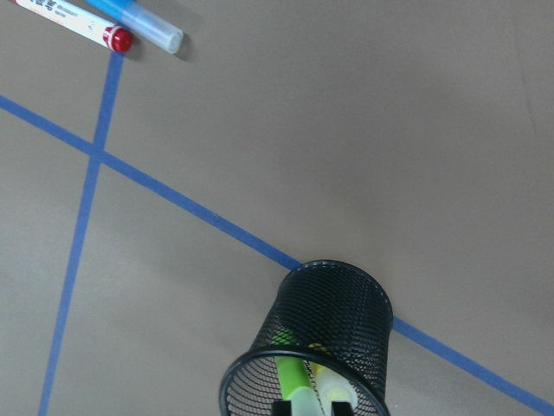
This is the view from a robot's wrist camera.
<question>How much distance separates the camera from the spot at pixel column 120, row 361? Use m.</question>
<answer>About 0.375 m.</answer>
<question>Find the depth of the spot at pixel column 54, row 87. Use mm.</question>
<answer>Somewhere near 288 mm.</answer>
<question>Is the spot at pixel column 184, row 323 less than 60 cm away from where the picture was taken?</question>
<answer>yes</answer>
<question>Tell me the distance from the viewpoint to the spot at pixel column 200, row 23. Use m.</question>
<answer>Somewhere near 0.241 m.</answer>
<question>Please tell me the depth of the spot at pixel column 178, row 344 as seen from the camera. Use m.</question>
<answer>It's about 0.344 m away.</answer>
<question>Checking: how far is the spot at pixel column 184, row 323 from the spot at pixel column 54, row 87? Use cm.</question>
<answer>Approximately 20.7 cm.</answer>
